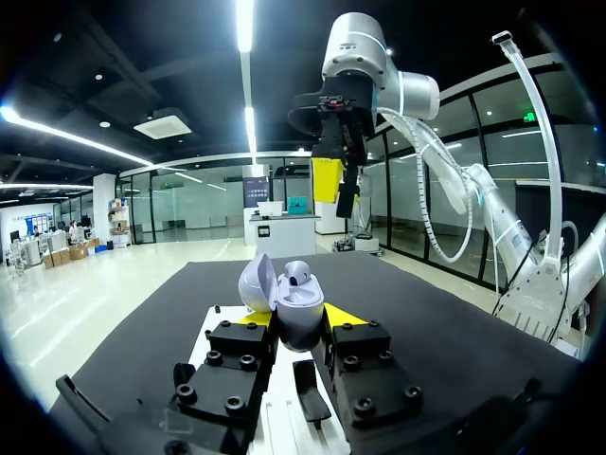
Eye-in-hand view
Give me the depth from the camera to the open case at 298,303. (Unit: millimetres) 96 millimetres
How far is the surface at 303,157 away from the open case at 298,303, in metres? 4.785 metres
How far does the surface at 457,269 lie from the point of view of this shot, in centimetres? 194.5 centimetres
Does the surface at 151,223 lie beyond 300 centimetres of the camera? yes
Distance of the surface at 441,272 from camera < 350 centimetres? yes
